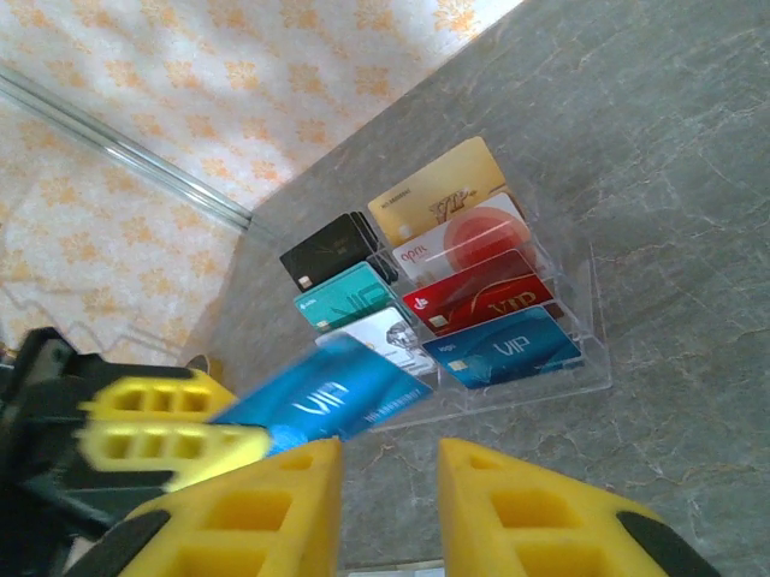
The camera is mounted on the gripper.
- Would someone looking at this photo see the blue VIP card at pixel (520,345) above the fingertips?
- Yes
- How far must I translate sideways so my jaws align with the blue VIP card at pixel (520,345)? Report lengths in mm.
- Right 76 mm
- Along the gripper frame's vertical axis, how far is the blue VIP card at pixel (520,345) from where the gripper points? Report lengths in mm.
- Down 79 mm
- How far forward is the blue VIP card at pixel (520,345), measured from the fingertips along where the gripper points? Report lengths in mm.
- 162 mm
